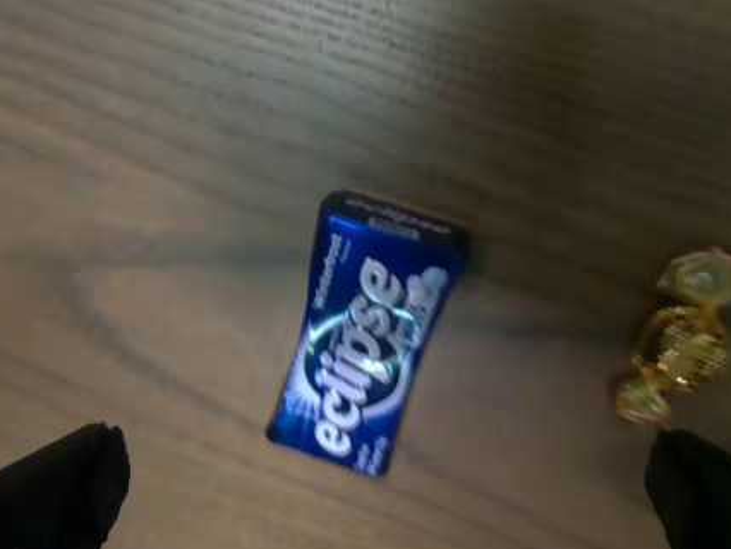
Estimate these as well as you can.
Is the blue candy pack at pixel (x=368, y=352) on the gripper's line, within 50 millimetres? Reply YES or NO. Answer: YES
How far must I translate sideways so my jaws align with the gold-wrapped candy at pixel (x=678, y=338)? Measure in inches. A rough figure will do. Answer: right: 3
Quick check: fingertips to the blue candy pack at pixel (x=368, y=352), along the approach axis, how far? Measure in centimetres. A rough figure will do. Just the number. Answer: 5
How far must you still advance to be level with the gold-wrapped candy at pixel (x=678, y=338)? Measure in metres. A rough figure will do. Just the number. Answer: 0.05
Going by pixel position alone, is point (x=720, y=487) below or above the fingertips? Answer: below
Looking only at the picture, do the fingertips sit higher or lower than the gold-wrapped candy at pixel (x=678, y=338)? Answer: lower
